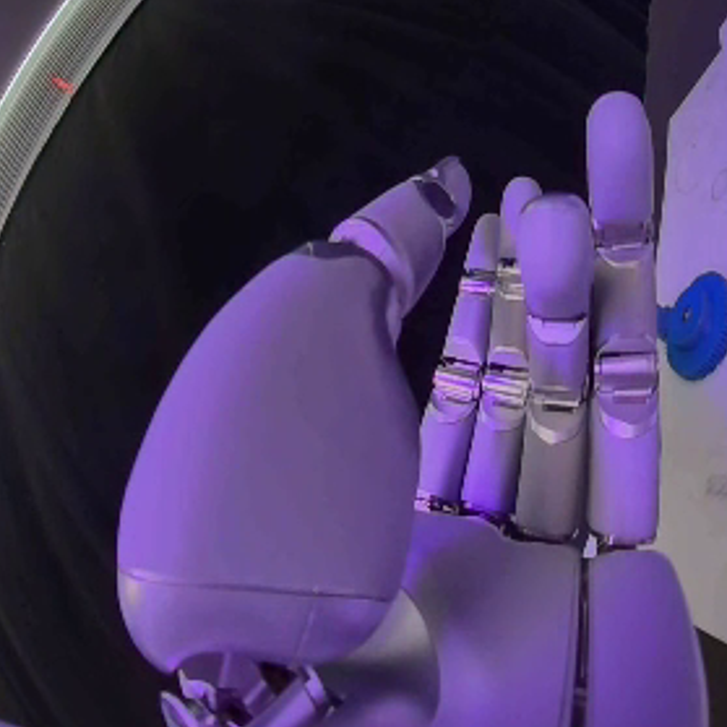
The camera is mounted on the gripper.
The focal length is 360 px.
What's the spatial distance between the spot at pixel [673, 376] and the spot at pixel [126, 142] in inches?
About 34.0 in
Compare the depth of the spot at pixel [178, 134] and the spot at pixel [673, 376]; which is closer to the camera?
The spot at pixel [673, 376]
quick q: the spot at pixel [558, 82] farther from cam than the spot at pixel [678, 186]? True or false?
True
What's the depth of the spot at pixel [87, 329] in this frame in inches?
About 21.4 in
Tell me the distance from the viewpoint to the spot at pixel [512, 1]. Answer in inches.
About 20.2 in
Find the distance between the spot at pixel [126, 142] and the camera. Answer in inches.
About 22.2 in
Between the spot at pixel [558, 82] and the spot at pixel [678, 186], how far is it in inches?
About 14.9 in
